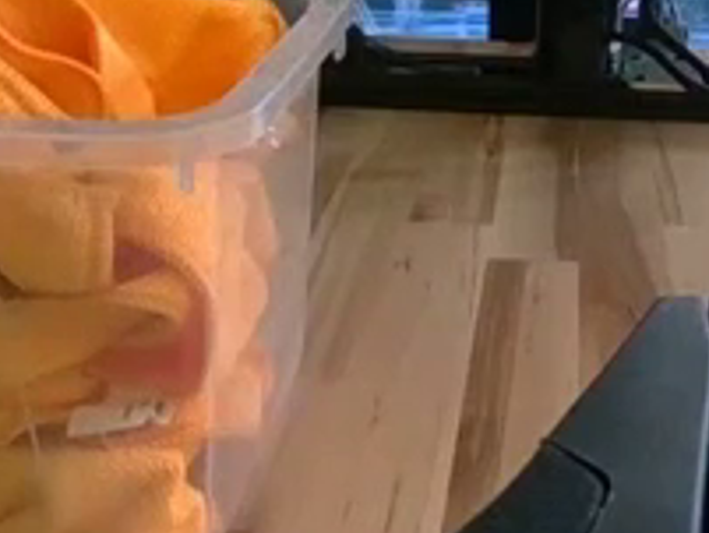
Operator: Work out how far point (470, 375) is from the camera's viewpoint.
[A] 0.314 metres
[B] 0.462 metres
Robot: B
Operator: Give me the depth of point (350, 520).
[A] 0.214 metres
[B] 0.386 metres
Robot: B
Operator: Camera-to-point (428, 397) range?
[A] 0.448 metres
[B] 0.233 metres
Robot: A
Operator: Compute the depth of point (142, 217) in camera coordinates.
[A] 1.383 metres
[B] 0.303 metres
[C] 2.958 metres
[D] 0.647 metres
Robot: B
Operator: So which is further, point (393, 368) or point (1, 319)?
[A] point (1, 319)
[B] point (393, 368)
Robot: B
Operator: Range to point (506, 421)?
[A] 0.608 metres
[B] 0.429 metres
[C] 0.861 metres
[D] 1.219 metres
Robot: B
Operator: I want to know how far point (350, 520) is from point (470, 375).
[A] 0.034 metres
[B] 0.097 metres
[C] 0.048 metres
[D] 0.068 metres
Robot: B
Operator: Estimate the distance that separates point (393, 368) and point (506, 421).
[A] 0.058 metres
[B] 0.039 metres
Robot: A
